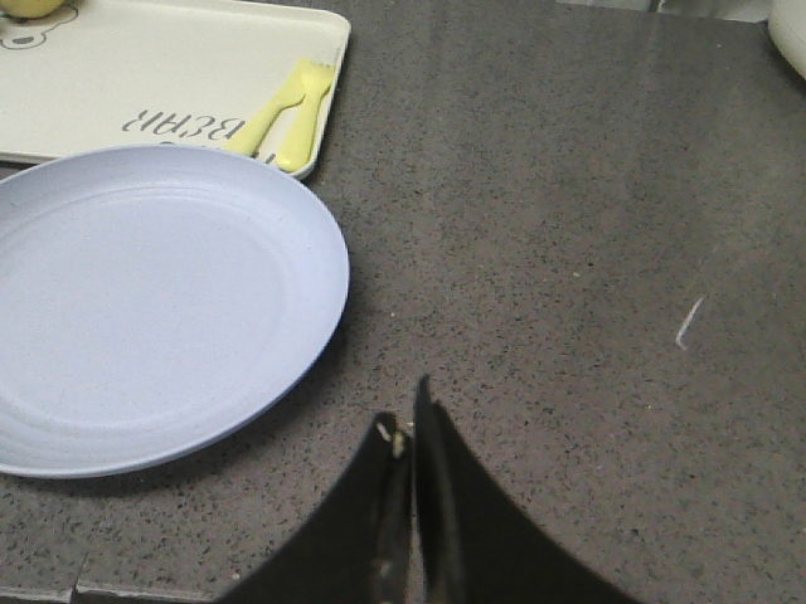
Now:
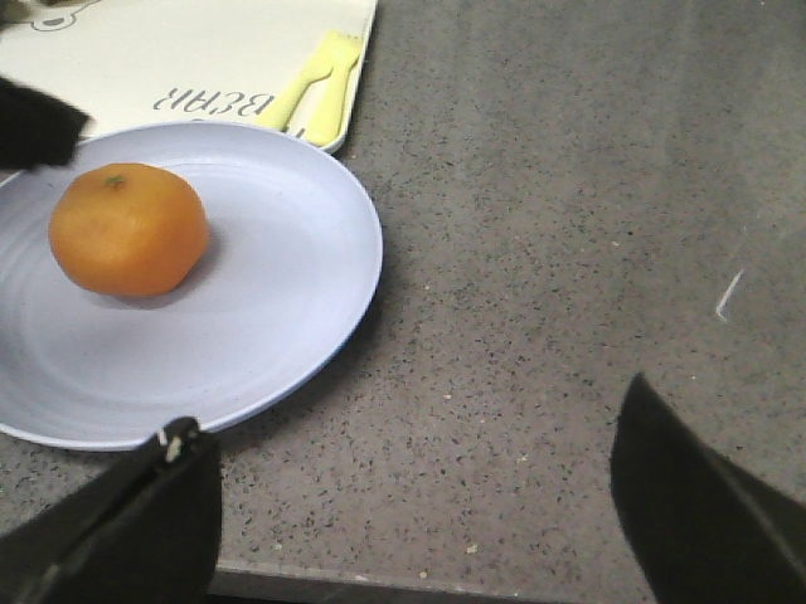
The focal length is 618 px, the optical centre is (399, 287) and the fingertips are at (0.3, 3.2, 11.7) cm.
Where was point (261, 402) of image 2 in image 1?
[222, 429]
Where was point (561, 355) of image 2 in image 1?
[522, 383]
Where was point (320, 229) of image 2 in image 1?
[288, 255]
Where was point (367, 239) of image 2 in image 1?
[334, 267]
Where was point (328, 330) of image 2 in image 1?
[292, 357]
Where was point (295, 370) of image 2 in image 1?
[257, 398]
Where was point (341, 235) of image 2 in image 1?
[309, 262]
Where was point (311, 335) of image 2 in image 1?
[275, 362]
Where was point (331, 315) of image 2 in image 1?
[296, 342]
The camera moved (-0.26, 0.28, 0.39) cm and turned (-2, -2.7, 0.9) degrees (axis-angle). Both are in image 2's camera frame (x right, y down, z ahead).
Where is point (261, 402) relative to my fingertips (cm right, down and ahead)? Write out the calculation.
Match in image 1: (222, 429)
Lens distortion: small
Without the rotation = (222, 429) rotated by (2, 2.7, -0.9) degrees = (256, 407)
Shift in x = 256 - 261 = -5 px, too small to triangulate
Estimated depth: about 26.5 cm
Right of the camera = (x - centre x) * depth / focal length = (261 - 399) * 26.5 / 618 = -5.9 cm
Down from the camera = (y - centre y) * depth / focal length = (402 - 287) * 26.5 / 618 = 4.9 cm
From the fingertips = (right, down, depth) - fingertips = (-5.9, 4.9, 26.5) - (0.3, 3.2, 11.7) = (-6.2, 1.7, 14.8) cm
Between the fingers? no
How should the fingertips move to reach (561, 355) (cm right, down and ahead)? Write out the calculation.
Match in image 1: (522, 383)
Lens distortion: small
Without the rotation = (522, 383) rotated by (2, 2.7, -0.9) degrees = (553, 360)
Shift in x = 553 - 561 = -8 px, too small to triangulate
Estimated depth: about 32.5 cm
Right of the camera = (x - centre x) * depth / focal length = (561 - 399) * 32.5 / 618 = 8.5 cm
Down from the camera = (y - centre y) * depth / focal length = (355 - 287) * 32.5 / 618 = 3.6 cm
From the fingertips = (right, down, depth) - fingertips = (8.5, 3.6, 32.5) - (0.3, 3.2, 11.7) = (8.2, 0.4, 20.8) cm
Between the fingers? no
